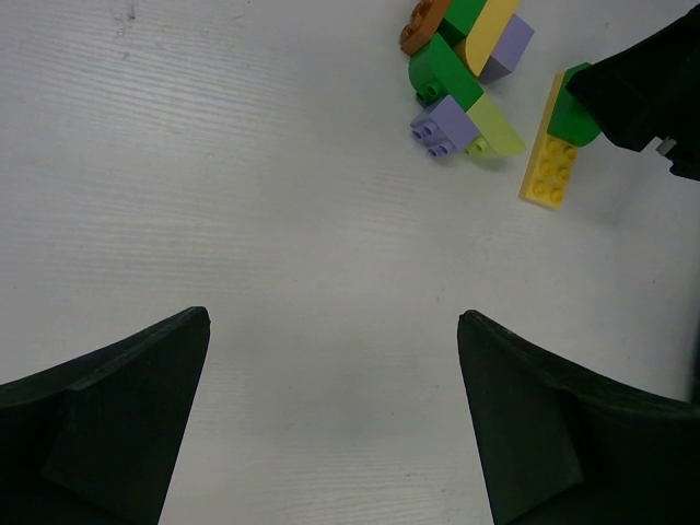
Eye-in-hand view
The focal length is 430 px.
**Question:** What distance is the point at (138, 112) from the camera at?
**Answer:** About 24.7 cm

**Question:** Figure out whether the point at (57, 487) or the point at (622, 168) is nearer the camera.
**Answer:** The point at (57, 487)

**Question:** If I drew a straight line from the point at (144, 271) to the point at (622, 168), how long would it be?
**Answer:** About 36.3 cm

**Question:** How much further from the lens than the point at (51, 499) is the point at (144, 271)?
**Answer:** About 18.6 cm

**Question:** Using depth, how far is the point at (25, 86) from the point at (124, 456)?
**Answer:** About 23.4 cm

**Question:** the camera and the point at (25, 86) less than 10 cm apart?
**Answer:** No

